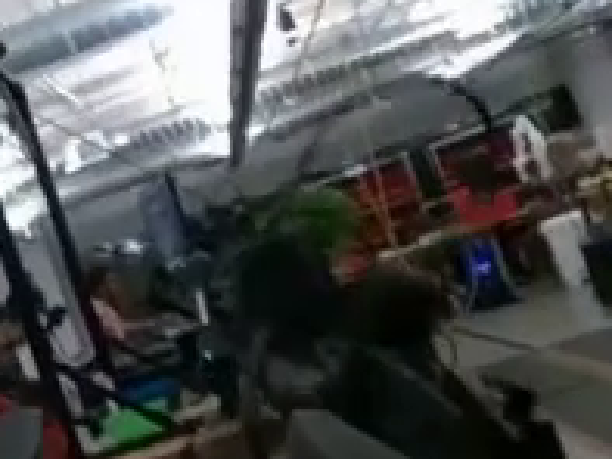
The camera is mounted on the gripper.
What's the camera depth reading for the spot at pixel (274, 165)? Measure in m. 6.16 metres
What is the range offset of the spot at pixel (225, 88) behind the spot at pixel (523, 414)? Measure in m. 5.35 metres
Can you tell how far the spot at pixel (386, 159) is from the camera? Measure in m. 6.21 metres
